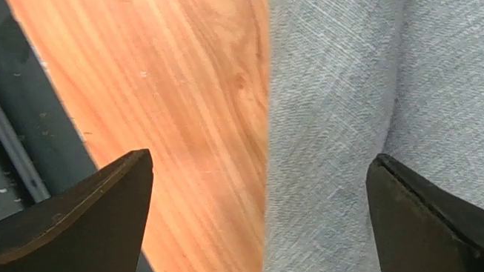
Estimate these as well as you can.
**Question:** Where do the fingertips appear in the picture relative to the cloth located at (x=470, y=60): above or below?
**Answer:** below

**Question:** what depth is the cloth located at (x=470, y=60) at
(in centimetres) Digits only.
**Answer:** 19.6

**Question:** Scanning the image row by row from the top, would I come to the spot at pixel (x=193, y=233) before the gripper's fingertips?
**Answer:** no

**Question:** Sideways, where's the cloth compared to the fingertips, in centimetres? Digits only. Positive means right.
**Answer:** 8.8

